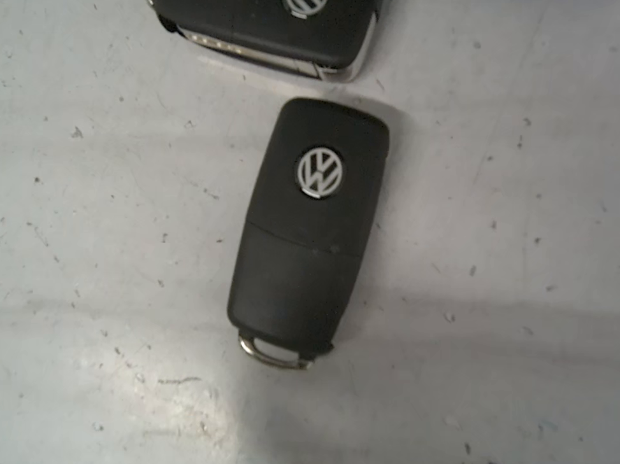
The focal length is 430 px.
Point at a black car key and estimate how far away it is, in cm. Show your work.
Pixel: (325, 155)
Endpoints: (269, 364), (341, 105)
Apparent span = √((341 - 269)² + (364 - 105)²) = 269 px
True span ≈ 7.1 cm
Depth = focal length · true span / apparent span = 430 · 7.1 / 269 = 11.3 cm
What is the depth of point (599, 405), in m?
0.12
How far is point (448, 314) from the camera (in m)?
0.12
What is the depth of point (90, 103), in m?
0.14
